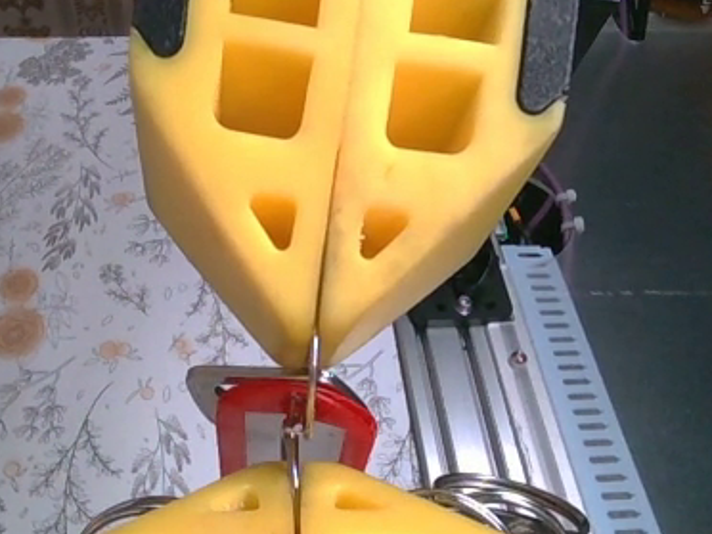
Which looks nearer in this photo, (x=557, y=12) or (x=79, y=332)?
(x=557, y=12)

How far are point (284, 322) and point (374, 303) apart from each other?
0.010 m

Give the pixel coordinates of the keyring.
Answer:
(318,374)

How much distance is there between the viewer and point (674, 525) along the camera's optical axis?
1.494ft

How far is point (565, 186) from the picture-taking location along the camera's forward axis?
62.8 cm

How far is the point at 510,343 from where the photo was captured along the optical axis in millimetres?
521

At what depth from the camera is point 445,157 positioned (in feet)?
0.276

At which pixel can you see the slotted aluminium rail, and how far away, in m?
(563, 395), 0.501 m

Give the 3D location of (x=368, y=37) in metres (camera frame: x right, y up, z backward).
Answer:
(0.001, 0.026, -0.084)

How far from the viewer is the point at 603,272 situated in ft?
1.877

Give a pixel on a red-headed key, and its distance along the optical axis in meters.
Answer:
(240, 425), 0.102 meters

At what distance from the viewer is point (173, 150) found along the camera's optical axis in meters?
0.080

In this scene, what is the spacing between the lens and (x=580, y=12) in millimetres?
137

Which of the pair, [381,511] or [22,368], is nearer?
[381,511]

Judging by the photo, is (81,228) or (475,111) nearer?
(475,111)

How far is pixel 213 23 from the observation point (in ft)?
0.266

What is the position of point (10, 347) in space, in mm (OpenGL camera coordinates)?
(-228, -53, -474)

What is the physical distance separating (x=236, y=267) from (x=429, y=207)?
0.074 feet

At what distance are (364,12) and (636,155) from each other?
0.628 meters

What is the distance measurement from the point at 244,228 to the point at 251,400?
0.089 ft
